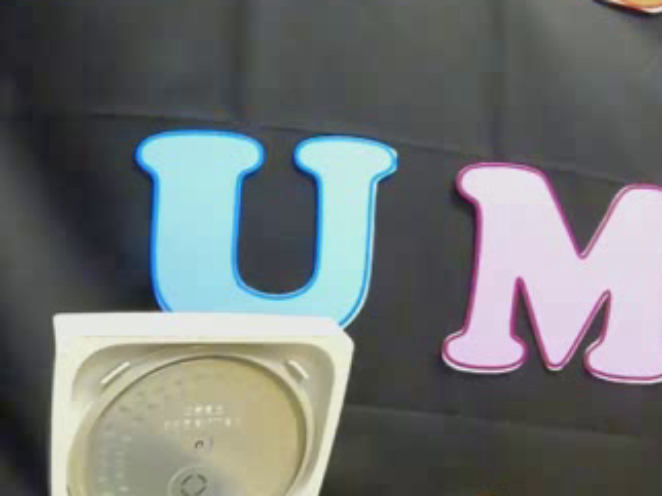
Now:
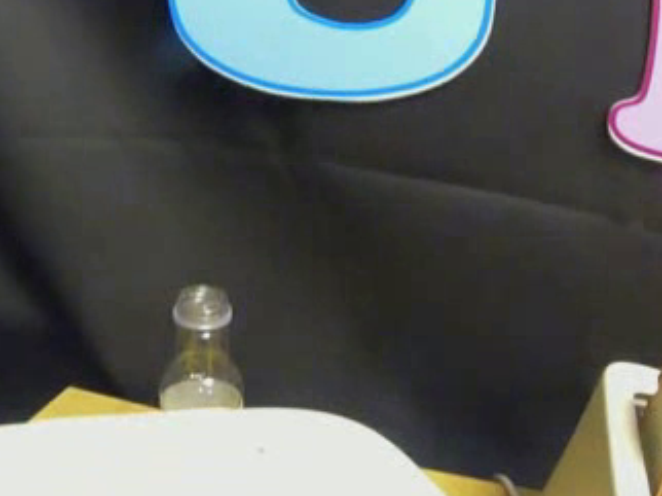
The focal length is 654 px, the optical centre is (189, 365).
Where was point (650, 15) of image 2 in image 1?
[473, 269]
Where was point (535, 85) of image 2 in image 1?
[396, 325]
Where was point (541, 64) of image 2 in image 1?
[400, 310]
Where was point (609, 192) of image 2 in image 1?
[444, 397]
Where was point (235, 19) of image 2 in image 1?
[198, 294]
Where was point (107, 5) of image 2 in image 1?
[107, 276]
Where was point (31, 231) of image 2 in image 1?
[40, 437]
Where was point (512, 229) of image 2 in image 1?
[379, 426]
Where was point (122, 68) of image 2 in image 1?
hidden
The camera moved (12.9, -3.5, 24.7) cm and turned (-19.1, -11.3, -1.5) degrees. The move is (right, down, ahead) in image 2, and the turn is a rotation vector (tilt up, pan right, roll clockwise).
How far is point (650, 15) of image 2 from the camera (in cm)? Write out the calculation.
Same point in image 1: (473, 269)
Lens distortion: too large to triangulate
Depth by eye ≈ 35.1 cm
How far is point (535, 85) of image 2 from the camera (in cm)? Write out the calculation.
Same point in image 1: (396, 325)
Lens distortion: too large to triangulate
Depth by eye ≈ 42.1 cm
